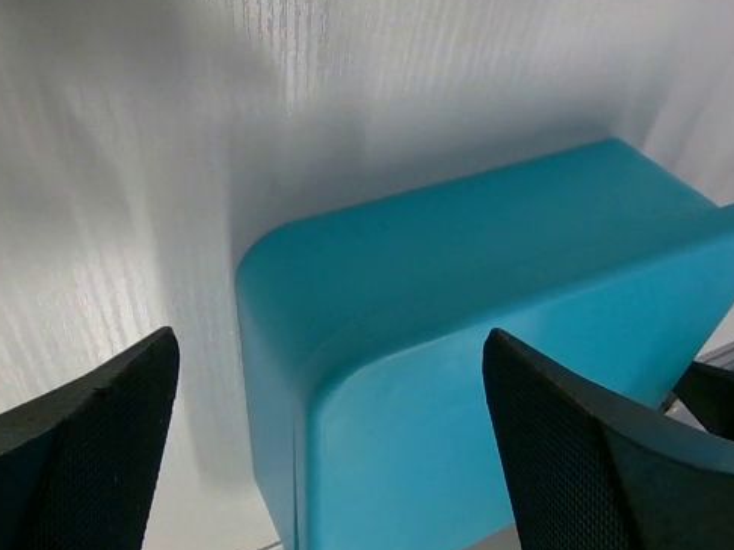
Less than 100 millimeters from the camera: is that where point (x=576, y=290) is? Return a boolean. false
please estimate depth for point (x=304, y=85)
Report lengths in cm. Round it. 16
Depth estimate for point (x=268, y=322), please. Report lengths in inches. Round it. 7
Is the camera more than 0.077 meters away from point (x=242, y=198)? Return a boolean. true
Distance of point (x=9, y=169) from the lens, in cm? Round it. 14
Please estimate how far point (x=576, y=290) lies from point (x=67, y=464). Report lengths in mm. 141
